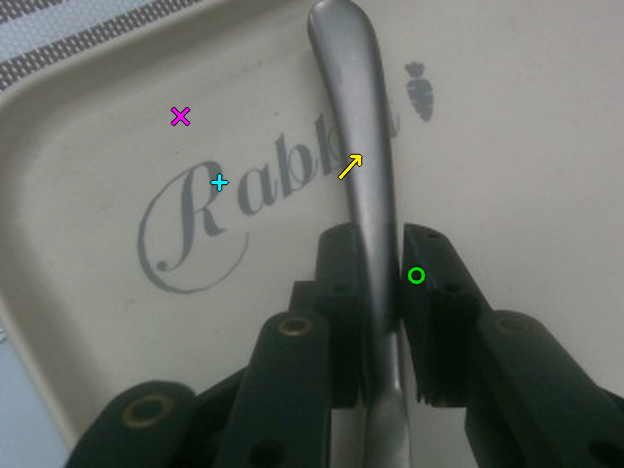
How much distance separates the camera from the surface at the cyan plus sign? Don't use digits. Twelve centimetres
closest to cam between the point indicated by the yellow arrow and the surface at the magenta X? The point indicated by the yellow arrow
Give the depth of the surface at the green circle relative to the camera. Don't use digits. Eight centimetres
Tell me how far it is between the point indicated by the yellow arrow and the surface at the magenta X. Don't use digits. Six centimetres
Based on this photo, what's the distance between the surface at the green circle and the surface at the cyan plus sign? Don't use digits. Six centimetres
